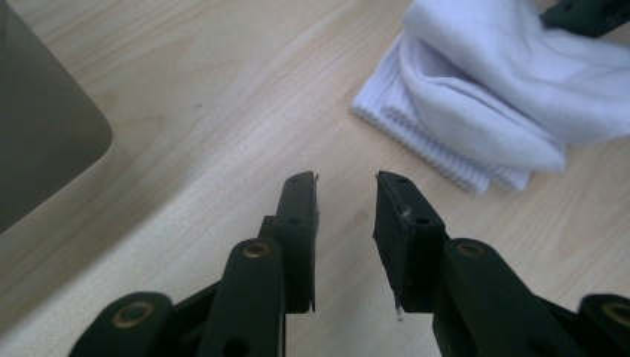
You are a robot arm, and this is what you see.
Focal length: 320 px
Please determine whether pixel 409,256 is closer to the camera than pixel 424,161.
Yes.
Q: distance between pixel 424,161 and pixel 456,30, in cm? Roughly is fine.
That's roughly 7 cm.
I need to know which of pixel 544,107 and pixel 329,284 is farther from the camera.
Pixel 329,284 is deeper.
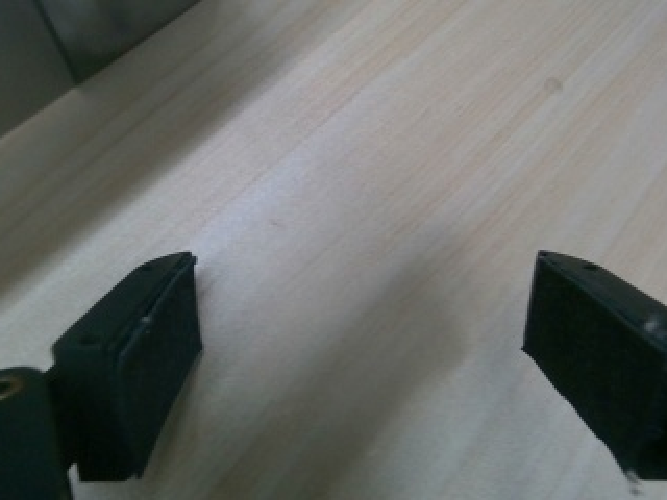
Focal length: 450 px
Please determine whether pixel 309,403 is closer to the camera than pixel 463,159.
Yes.
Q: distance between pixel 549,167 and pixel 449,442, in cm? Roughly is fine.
That's roughly 8 cm.
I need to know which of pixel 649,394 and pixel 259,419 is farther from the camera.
Pixel 259,419 is deeper.
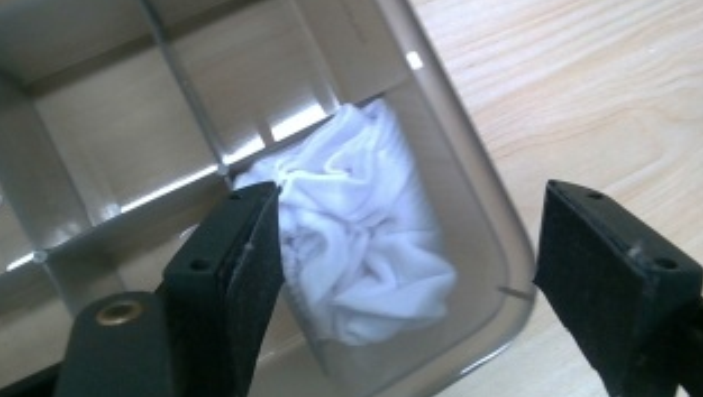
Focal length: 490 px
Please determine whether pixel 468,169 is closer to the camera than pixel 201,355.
No.
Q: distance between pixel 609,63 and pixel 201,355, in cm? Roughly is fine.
That's roughly 23 cm.
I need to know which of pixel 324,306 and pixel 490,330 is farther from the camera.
Pixel 324,306 is deeper.
